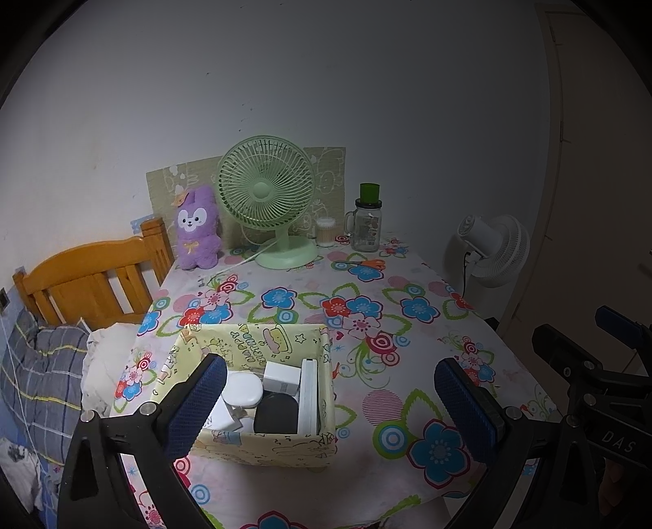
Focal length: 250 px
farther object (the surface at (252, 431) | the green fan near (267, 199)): The green fan near (267, 199).
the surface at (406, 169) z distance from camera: 0.73 metres.
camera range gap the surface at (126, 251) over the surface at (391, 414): 0.29 metres.
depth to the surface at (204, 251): 0.60 metres.
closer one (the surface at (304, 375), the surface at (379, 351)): The surface at (304, 375).
